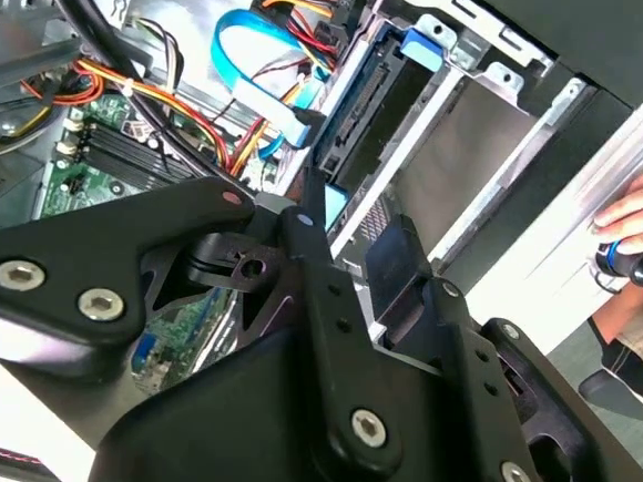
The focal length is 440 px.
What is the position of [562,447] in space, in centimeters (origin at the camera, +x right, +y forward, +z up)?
(5.3, 9.5, -4.5)

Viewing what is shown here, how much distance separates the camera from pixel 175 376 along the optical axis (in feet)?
1.442

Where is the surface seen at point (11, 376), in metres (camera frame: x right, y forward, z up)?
(-0.044, 0.061, -0.019)

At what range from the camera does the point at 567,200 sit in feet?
1.279

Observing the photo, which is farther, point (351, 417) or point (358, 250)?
point (358, 250)

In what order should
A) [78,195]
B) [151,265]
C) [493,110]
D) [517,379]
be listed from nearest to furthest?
1. [151,265]
2. [517,379]
3. [493,110]
4. [78,195]

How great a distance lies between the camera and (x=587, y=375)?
1.776 metres

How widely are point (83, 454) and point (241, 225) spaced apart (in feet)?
0.201

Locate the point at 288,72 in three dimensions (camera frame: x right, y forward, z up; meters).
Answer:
(-0.025, 0.329, 0.126)

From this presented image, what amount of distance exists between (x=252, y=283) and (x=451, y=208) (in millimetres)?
184

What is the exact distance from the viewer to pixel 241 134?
351mm

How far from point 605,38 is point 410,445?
0.165 m

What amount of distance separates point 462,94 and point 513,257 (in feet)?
0.592

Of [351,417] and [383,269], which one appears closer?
[351,417]

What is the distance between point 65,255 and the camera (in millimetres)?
71

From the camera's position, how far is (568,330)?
0.468m

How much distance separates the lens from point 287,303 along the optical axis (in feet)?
0.309

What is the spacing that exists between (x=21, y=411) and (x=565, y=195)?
0.422 metres

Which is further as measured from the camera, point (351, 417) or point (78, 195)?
point (78, 195)

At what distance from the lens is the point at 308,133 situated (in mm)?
156

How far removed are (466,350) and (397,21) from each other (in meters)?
0.139

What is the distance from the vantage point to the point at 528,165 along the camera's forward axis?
18.9 cm

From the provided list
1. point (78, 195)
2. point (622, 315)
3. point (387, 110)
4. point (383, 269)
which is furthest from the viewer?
point (622, 315)
